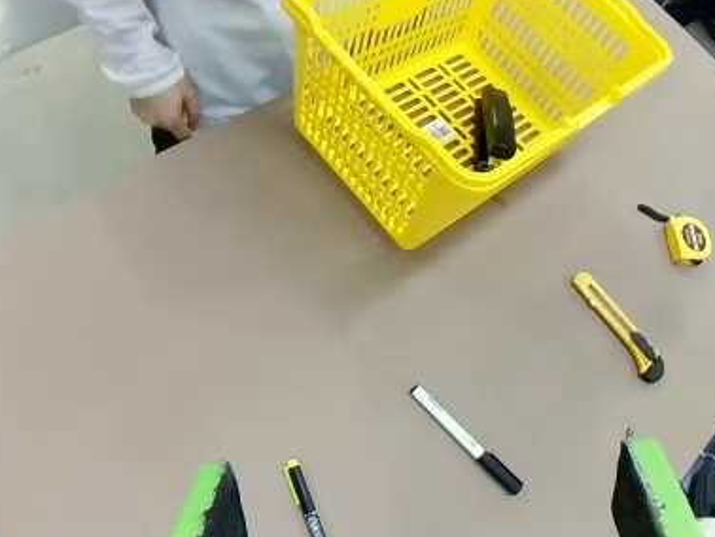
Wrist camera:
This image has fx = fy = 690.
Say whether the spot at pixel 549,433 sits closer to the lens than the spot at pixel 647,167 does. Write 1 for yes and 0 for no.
1

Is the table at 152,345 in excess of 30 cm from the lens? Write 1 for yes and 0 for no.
1

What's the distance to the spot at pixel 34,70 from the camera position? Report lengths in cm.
Depth: 175.1 cm.

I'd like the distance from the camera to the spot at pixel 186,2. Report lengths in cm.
Depth: 71.5 cm.

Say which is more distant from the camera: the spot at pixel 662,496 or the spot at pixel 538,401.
the spot at pixel 538,401

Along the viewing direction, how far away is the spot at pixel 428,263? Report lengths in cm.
Somewhere near 68.5 cm.

